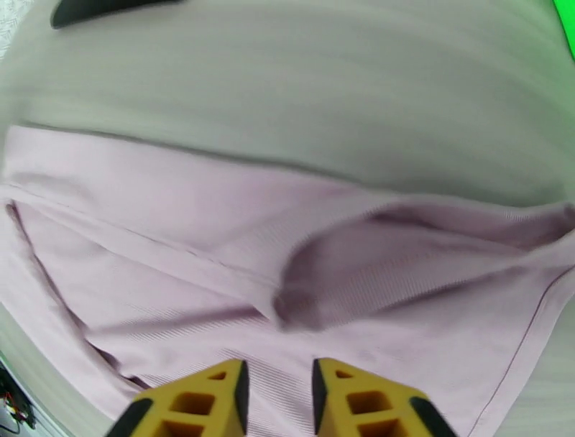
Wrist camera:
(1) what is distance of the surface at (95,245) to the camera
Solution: 18.7 cm
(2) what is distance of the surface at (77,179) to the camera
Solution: 19.3 cm
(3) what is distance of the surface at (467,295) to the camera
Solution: 13.9 cm
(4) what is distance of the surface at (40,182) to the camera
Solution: 20.7 cm
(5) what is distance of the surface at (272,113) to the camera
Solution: 16.3 cm
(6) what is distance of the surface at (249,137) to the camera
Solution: 16.5 cm
